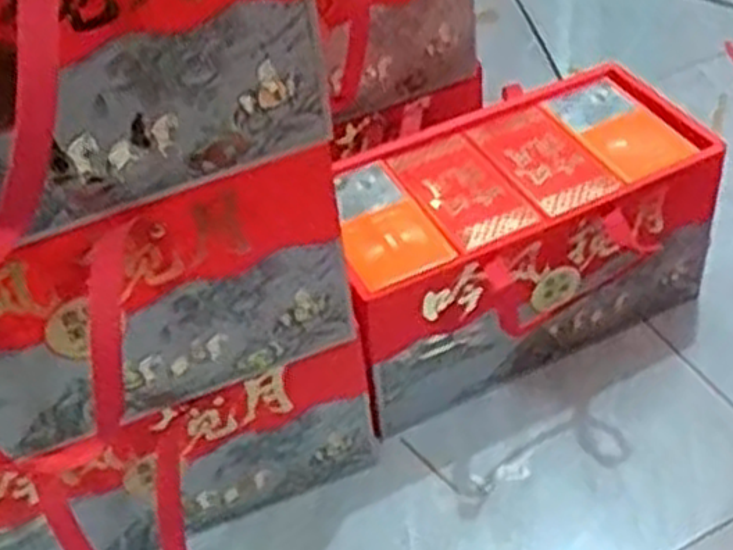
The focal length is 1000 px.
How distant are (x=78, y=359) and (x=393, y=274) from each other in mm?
298

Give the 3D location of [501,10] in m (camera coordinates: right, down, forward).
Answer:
(0.223, -0.435, 1.640)

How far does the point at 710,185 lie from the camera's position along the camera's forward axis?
1038mm

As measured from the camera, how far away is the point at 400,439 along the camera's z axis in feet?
3.318

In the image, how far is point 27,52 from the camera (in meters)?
0.541

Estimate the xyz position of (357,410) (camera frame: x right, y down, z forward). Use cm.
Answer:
(-0.8, 12.5, 92.7)

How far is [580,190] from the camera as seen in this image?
0.990 metres

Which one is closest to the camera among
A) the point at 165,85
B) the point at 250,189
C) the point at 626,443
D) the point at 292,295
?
the point at 165,85

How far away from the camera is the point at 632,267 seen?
1.025 m

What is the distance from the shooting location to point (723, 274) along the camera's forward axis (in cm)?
118.4

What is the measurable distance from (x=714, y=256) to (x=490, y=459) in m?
0.410

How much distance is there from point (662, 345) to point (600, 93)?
0.939 ft

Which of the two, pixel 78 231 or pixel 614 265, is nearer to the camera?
pixel 78 231

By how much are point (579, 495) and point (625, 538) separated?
6.8 cm

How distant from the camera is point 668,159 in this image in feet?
3.336

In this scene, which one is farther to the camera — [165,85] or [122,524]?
[122,524]

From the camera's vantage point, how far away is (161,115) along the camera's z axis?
664mm

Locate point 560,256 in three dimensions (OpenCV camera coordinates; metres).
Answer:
(0.189, -0.018, 0.972)

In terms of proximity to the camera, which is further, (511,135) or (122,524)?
(511,135)

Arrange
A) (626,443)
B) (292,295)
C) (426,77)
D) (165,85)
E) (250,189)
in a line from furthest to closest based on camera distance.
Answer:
(426,77) → (626,443) → (292,295) → (250,189) → (165,85)

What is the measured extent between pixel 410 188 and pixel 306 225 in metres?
0.270

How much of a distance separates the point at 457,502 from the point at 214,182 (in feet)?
1.482

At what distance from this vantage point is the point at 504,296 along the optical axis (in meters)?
0.960
